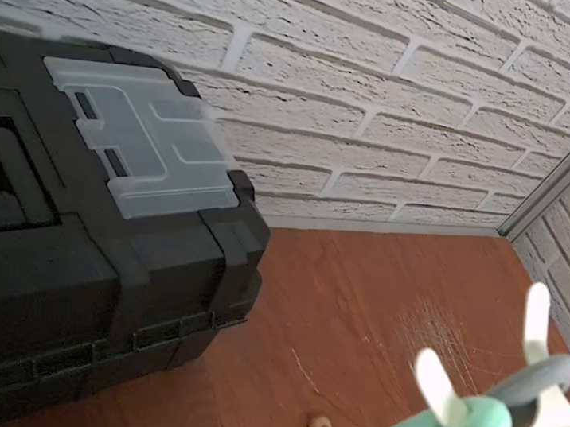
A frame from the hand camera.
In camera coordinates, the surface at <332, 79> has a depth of 59 cm.
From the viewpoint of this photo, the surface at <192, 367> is 53 cm away.
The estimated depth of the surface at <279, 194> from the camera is 71 cm.
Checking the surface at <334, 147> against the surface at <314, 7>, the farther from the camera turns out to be the surface at <334, 147>.
